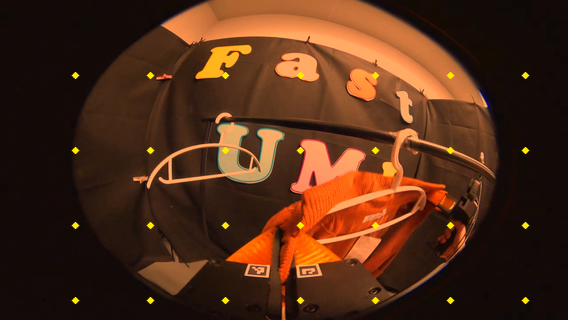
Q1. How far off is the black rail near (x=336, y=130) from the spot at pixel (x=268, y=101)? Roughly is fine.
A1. Roughly 0.59 m in a straight line.

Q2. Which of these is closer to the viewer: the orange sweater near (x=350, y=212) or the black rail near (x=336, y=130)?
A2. The orange sweater is closer to the camera.

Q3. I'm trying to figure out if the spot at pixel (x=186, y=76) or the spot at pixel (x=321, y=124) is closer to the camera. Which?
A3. The closer one is the spot at pixel (x=321, y=124).

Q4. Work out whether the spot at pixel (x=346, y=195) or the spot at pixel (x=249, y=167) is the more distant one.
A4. The spot at pixel (x=249, y=167) is the farther one.

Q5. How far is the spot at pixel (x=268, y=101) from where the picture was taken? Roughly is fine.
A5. I'd estimate 0.67 m.

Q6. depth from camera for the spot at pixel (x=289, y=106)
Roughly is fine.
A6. It's roughly 0.68 m from the lens.

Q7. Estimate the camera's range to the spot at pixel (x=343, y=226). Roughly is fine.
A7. Depth: 0.16 m.

